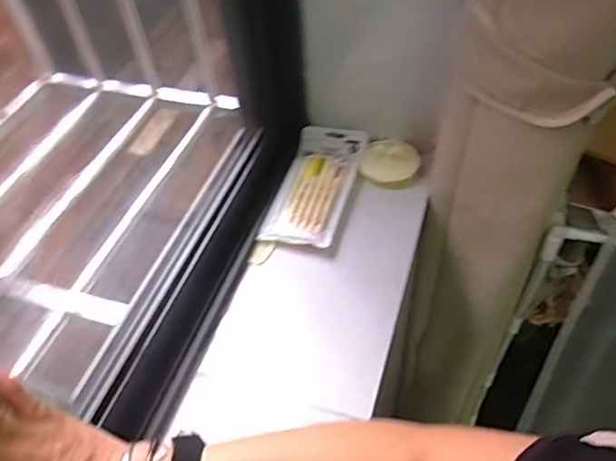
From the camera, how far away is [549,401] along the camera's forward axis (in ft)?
2.648

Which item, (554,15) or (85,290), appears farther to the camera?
(85,290)

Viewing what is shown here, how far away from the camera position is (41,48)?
956 mm

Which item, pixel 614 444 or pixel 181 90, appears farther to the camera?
pixel 181 90

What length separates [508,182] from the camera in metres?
0.580

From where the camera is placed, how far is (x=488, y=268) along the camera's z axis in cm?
66.5

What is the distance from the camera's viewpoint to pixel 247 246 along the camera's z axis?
0.639 m

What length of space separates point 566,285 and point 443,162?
0.224m

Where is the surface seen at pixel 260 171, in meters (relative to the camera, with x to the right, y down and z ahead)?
(-0.060, -0.076, 0.681)

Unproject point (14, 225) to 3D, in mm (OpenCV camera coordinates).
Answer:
(-464, -8, 843)

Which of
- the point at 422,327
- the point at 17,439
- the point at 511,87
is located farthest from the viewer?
the point at 422,327

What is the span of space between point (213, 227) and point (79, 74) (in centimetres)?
55.0

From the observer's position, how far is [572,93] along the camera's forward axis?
48.5 centimetres

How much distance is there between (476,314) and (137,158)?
57.3 cm

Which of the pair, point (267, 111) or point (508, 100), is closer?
point (508, 100)

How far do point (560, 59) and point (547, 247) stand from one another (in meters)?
0.224

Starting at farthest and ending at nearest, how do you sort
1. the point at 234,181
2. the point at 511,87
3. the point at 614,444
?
the point at 234,181 → the point at 511,87 → the point at 614,444

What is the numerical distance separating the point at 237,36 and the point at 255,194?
7.42 inches

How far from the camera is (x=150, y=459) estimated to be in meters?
0.352

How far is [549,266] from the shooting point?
63.4 centimetres

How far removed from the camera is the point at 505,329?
737 millimetres

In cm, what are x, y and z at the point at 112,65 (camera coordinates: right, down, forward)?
(-34.4, -28.9, 93.5)

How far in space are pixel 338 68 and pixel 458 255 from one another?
1.019ft
